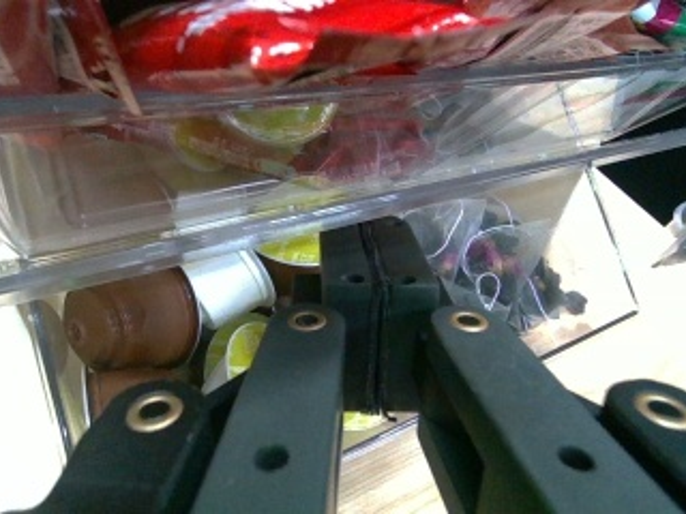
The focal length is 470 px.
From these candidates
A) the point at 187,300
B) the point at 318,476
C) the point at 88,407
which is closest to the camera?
the point at 318,476

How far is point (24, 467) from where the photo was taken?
200 millimetres

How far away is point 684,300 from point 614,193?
0.12 metres

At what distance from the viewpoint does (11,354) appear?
0.749ft

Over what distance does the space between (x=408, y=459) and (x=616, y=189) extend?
347 millimetres

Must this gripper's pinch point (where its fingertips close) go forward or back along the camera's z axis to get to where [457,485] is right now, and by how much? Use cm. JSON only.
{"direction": "back", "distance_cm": 4.0}

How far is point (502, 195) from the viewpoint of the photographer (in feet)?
0.87

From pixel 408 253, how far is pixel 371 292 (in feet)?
0.06

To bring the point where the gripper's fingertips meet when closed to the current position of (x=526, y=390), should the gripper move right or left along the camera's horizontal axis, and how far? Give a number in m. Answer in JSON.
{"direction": "right", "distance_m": 0.023}

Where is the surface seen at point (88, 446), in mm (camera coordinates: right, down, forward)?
(-29, 22, 52)

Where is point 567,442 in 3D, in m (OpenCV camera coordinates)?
(0.025, 0.021, 0.053)

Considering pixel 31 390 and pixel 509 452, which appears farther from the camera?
pixel 31 390

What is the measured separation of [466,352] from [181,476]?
0.140 ft

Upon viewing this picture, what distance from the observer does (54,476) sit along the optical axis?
0.20m

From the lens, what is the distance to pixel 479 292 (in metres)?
0.25

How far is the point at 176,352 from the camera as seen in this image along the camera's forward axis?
0.17 metres

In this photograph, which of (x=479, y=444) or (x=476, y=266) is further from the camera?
(x=476, y=266)

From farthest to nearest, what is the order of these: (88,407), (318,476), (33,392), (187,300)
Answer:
(33,392) → (187,300) → (88,407) → (318,476)

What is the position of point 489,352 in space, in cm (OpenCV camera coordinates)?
(2.2, 1.4, 7.1)

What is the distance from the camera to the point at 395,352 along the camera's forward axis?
3.42 inches

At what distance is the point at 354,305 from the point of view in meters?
0.09

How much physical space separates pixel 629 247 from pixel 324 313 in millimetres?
399

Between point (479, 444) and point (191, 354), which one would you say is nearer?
point (479, 444)

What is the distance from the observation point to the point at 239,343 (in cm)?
17.4

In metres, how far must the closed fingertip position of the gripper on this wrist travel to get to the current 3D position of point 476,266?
0.16

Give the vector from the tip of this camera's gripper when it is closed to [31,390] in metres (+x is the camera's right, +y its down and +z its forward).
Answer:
(-0.153, 0.070, 0.112)
